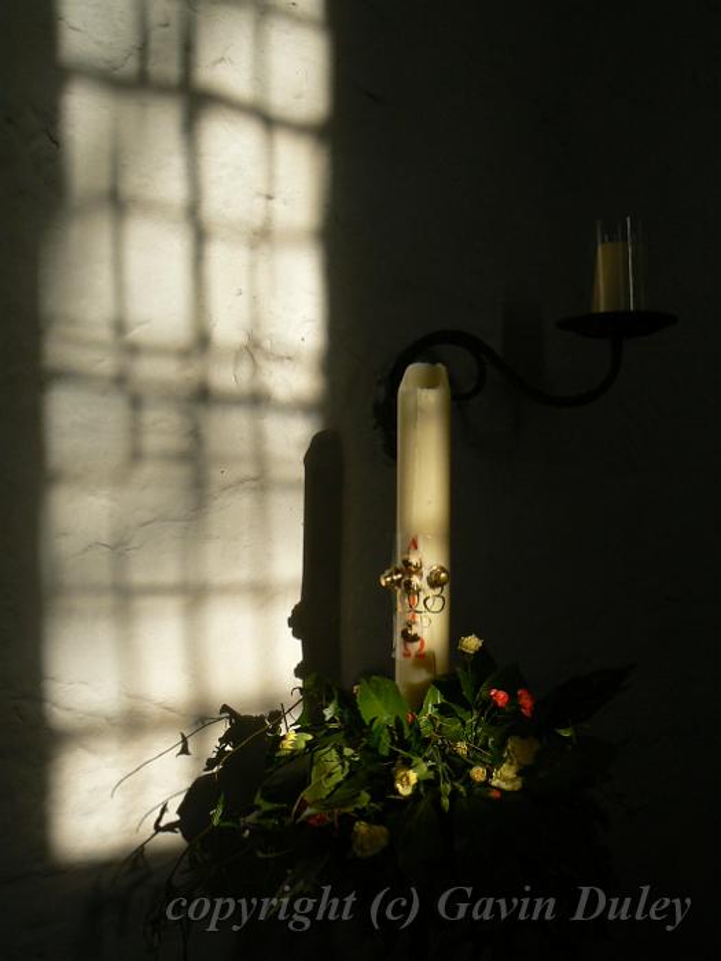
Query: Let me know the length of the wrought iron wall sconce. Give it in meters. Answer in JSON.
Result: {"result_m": 0.45}
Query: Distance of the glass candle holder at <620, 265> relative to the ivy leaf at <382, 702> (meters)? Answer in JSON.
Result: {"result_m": 0.70}
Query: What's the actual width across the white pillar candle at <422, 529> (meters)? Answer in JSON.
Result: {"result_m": 0.07}
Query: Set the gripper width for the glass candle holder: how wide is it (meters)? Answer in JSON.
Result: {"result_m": 0.07}
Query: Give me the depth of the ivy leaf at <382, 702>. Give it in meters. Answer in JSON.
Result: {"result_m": 1.82}
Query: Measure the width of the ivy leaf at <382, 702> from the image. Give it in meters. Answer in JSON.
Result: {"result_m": 0.06}
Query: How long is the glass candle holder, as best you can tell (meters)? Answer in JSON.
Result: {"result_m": 0.13}
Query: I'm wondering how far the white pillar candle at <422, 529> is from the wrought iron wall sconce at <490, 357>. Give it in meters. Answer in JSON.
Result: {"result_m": 0.35}
